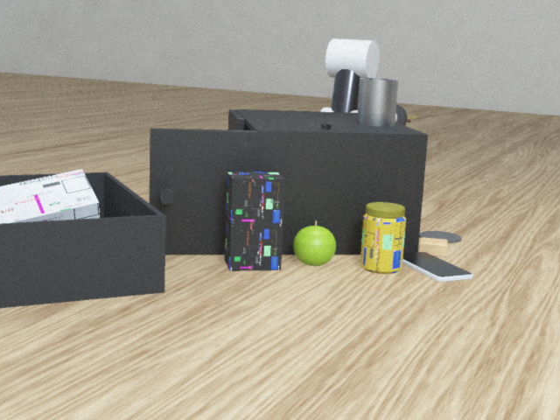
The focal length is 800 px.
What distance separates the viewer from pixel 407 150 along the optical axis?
144.8 cm

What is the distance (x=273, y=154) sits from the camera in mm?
1412

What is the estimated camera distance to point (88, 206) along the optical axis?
52.09 inches

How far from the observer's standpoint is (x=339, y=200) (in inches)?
57.07

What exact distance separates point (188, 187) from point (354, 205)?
303mm

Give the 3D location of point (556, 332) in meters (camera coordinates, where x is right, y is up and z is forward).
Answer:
(0.386, -0.171, 1.129)

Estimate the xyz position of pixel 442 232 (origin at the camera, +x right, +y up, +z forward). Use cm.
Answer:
(33.6, -4.6, 166.6)

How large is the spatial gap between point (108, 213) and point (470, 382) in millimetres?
794

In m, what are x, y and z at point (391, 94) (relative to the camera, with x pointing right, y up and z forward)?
(0.214, 0.222, 1.543)

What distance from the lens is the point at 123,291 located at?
1.187 meters

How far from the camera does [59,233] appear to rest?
112.7 centimetres

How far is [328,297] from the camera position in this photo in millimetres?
1232

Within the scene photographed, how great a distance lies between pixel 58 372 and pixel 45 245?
0.842ft

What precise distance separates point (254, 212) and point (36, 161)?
120.3 centimetres

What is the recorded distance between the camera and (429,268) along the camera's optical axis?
1.385 m

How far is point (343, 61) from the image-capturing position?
1884 mm

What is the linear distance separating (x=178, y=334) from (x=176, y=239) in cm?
37.5

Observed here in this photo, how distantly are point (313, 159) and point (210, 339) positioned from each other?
0.488 m
